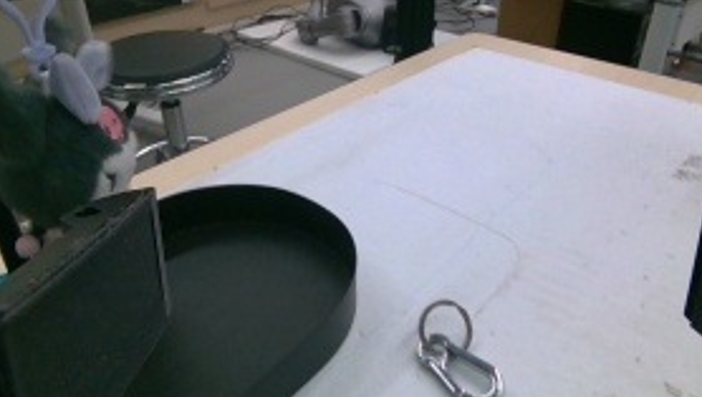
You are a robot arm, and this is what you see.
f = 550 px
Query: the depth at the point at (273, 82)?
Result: 223.2 cm.
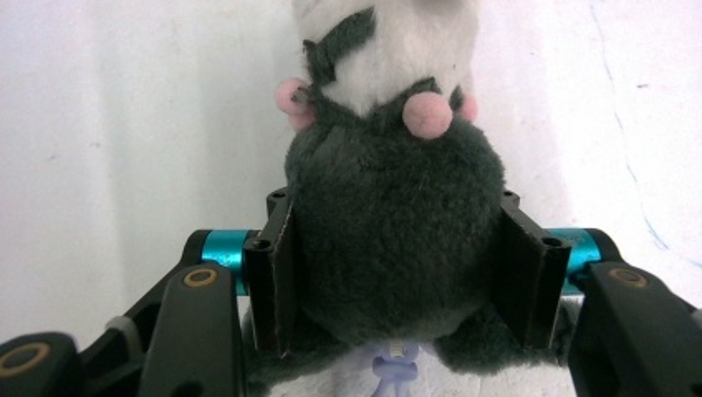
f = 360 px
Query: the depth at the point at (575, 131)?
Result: 13.3 cm.
